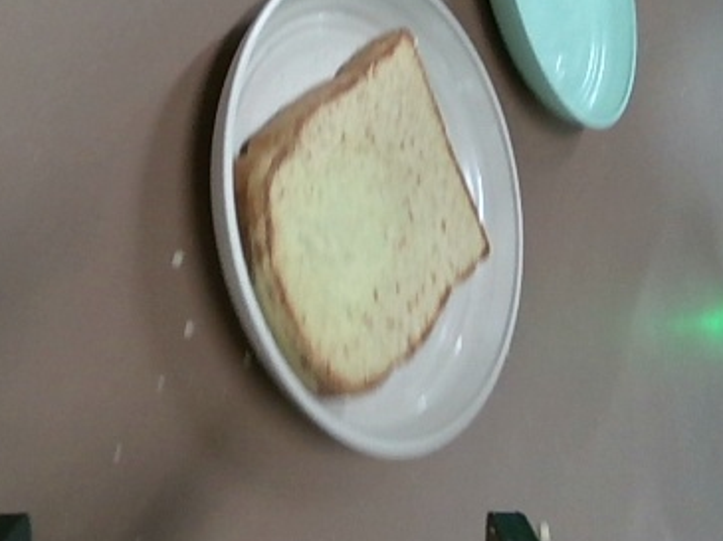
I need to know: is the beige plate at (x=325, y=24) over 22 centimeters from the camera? yes
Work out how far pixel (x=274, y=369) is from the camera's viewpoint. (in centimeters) 25.2 centimeters
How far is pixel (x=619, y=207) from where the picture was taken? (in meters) 0.587 meters
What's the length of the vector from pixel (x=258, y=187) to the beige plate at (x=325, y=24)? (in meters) 0.093 meters
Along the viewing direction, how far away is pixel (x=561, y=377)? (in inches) 19.1 inches
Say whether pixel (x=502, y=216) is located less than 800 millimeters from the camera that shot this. yes
